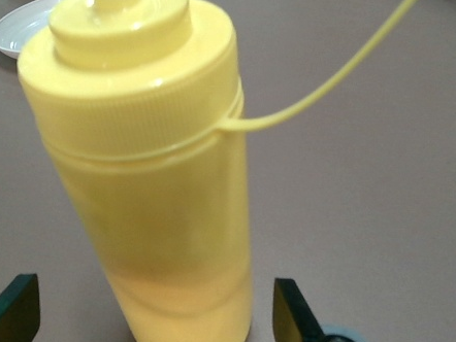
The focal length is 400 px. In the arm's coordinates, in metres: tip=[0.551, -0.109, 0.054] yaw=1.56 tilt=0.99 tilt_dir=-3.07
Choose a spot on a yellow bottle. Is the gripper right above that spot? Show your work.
Yellow bottle: pixel (129, 75)
Where the gripper would land: (159, 286)
Offset right in the picture ≈ 0.011 m, after correcting for the viewing angle (in raw pixels, the point is left of the landing spot)
Offset up in the picture ≈ -0.007 m, after correcting for the viewing angle (in raw pixels, the point is above the landing spot)
Picture right, in the arm's axes = (cos(yaw), sin(yaw)) = (cos(1.56), sin(1.56)) = (0.011, 1.000)
Picture up, in the arm's axes = (-sin(yaw), cos(yaw)) = (-1.000, 0.011)
Move = offset right · picture right + offset up · picture up = 0.011 · (0.011, 1.000) + (-0.007) · (-1.000, 0.011) = (0.007, 0.011) m
New position = tip + move = (0.551, -0.109) + (0.007, 0.011) = (0.558, -0.098) m
Length of the move = √(0.007² + 0.011²) = 0.013 m
Lined up (within 0.02 m)? 0.013 < 0.02, so yes
